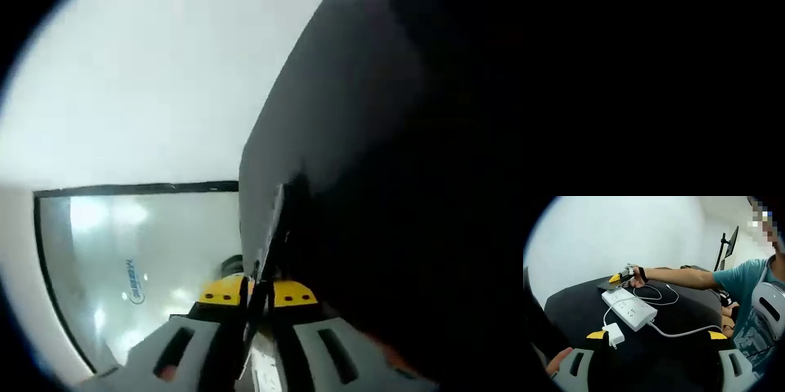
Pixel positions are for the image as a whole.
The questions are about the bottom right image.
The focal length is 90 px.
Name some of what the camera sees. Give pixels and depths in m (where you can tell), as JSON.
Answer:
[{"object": "plain white wall", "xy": [616, 232], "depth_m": 0.388}, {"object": "dark monitor", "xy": [733, 239]}, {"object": "desk", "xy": [571, 310]}]

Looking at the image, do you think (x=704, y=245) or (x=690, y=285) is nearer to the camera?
(x=690, y=285)

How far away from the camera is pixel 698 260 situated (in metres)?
1.98

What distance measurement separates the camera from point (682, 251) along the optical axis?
3.734ft

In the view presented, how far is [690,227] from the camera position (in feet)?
3.23

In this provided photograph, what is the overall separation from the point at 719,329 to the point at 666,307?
0.25 metres

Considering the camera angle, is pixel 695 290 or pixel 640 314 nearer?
pixel 640 314

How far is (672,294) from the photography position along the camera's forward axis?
0.46 meters

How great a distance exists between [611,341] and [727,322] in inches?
83.51

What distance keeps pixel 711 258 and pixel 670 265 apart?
162.2 centimetres

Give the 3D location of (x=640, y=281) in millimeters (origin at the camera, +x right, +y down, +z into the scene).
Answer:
(-79, -62, 421)

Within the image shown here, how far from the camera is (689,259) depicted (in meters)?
1.46

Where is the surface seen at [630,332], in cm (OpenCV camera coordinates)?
(-7.1, 10.4, 21.2)

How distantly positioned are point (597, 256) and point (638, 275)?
0.933 ft

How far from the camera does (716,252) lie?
1.68m

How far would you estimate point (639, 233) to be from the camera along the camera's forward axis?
51.2 centimetres

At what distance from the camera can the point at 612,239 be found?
1.298ft

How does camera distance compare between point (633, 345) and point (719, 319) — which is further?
point (719, 319)
